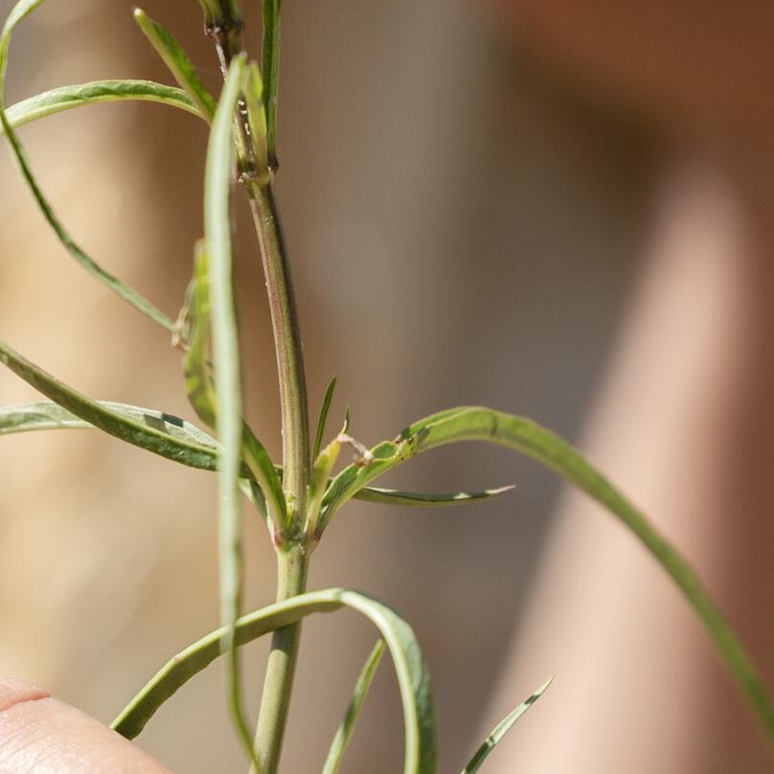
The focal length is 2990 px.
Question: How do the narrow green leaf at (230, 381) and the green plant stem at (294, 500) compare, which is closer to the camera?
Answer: narrow green leaf

